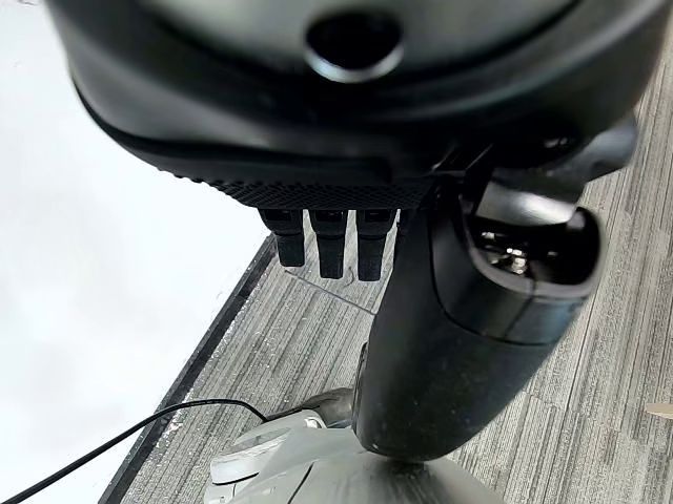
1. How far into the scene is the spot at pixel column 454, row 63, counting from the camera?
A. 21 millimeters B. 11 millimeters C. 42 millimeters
C. 42 millimeters
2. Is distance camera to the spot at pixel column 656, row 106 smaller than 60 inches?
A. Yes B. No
A. Yes
